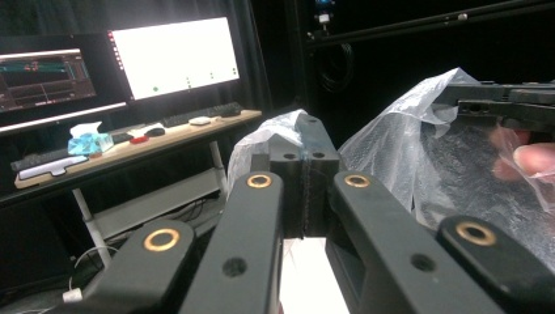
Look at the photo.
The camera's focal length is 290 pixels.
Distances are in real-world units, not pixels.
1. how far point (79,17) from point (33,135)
2 feet
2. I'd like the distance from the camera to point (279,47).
5 feet
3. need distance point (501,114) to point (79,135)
4 feet
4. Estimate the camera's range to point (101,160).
3 feet
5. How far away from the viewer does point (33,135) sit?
5 feet
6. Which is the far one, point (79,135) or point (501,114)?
point (79,135)
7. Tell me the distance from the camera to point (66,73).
4 feet
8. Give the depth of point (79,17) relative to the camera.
5 feet
